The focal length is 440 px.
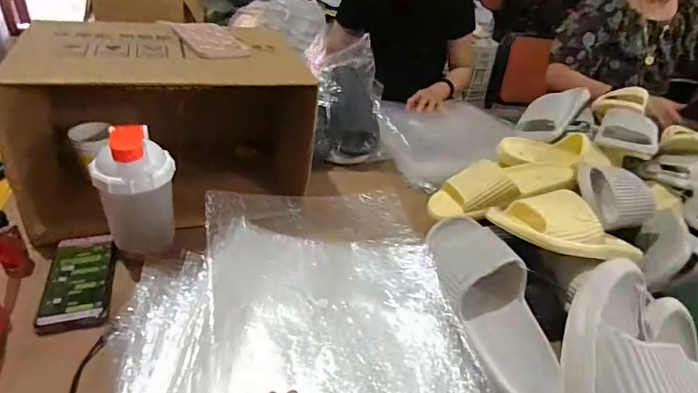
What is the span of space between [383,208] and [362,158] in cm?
27.5

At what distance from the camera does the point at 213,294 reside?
1.761 feet

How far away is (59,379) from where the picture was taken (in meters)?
0.542

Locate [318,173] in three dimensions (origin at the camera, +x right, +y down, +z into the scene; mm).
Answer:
(-65, -50, 929)

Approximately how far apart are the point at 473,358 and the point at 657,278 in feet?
1.091

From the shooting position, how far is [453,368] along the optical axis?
1.658 ft

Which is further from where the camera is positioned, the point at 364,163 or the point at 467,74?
the point at 467,74

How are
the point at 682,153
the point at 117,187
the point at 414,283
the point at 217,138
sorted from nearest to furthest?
1. the point at 117,187
2. the point at 414,283
3. the point at 217,138
4. the point at 682,153

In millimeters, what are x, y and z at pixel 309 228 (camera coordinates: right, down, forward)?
(-58, 48, 658)

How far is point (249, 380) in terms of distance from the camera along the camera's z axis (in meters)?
0.470

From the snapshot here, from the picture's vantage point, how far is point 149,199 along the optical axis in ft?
1.933

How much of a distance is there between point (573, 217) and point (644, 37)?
1.234 m

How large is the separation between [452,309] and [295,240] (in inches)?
9.38

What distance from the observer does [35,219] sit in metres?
0.630

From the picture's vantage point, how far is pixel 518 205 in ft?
2.110

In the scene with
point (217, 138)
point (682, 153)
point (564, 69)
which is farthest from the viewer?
point (564, 69)

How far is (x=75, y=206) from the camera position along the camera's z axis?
27.96 inches

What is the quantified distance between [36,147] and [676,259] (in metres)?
0.936

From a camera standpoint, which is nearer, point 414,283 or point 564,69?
point 414,283

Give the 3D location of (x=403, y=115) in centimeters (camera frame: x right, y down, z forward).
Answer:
(14.8, -21.9, 119.3)

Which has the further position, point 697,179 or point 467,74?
point 467,74

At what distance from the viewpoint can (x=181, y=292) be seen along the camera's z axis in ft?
1.789

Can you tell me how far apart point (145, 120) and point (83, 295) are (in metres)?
0.388
